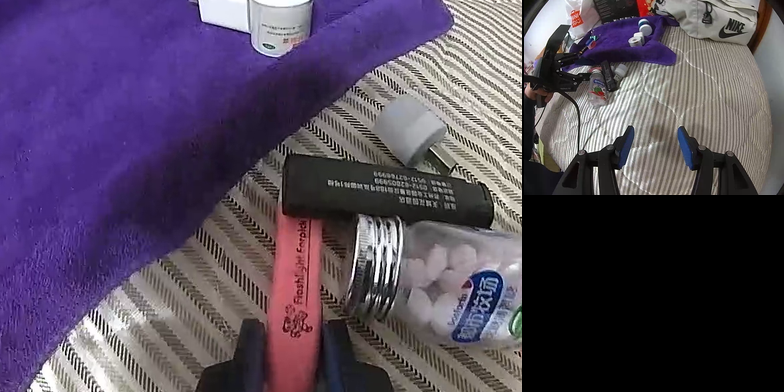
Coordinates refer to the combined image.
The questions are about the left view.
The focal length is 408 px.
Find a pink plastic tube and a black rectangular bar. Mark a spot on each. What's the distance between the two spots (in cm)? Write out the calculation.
Pink plastic tube: at (296, 299), depth ~ 12.1 cm
Black rectangular bar: at (386, 193), depth ~ 12.9 cm
Offset in the image plane ~ 4.4 cm
Depth offset = 12.9 - 12.1 = 0.8 cm
Total distance = sqrt(offset in the image plane**2 + depth offset**2) = sqrt(4.4**2 + 0.8**2) = 4.5 cm
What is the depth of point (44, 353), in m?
0.11
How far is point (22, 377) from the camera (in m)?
0.11
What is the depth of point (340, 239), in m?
0.14
